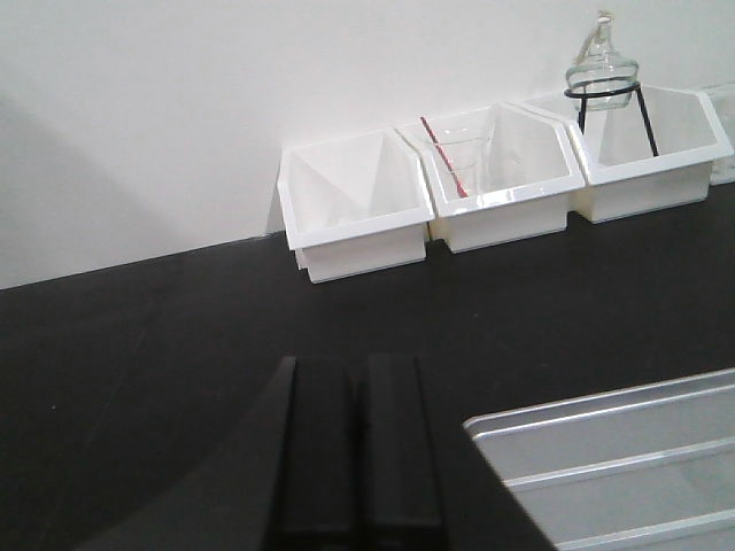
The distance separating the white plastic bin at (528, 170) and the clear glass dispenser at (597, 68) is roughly 0.13m.
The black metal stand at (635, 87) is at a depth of 0.64m.
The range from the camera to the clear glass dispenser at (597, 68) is 0.64m.
